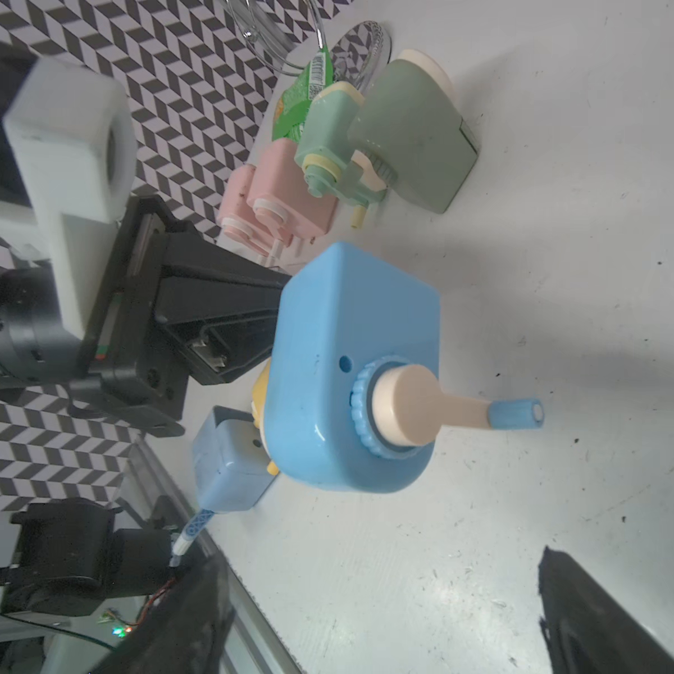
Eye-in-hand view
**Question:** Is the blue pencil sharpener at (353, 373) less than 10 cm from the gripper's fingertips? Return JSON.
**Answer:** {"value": true}

